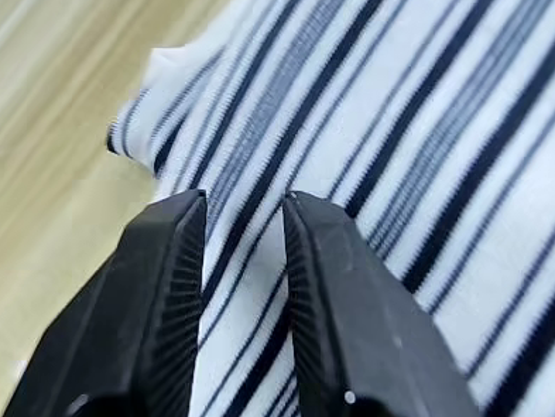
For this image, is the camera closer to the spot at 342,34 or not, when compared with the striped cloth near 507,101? Nope.
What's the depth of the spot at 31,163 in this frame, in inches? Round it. 7 inches.
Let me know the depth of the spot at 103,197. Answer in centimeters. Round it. 14 centimeters.
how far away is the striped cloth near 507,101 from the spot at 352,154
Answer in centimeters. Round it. 3 centimeters.
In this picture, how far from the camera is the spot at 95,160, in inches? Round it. 6 inches.
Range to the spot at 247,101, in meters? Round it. 0.12 meters.
